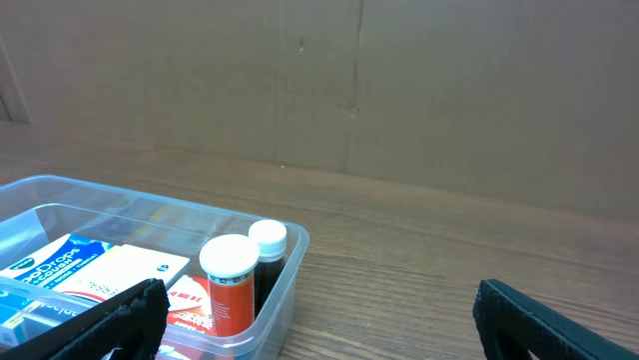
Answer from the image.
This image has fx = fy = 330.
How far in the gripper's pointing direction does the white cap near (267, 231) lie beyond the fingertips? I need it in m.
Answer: approximately 0.14 m
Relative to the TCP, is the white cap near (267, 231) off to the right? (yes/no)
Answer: no
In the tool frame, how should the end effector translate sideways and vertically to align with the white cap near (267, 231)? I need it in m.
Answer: left: 0.04 m; down: 0.07 m
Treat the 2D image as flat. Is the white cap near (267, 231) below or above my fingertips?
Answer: above
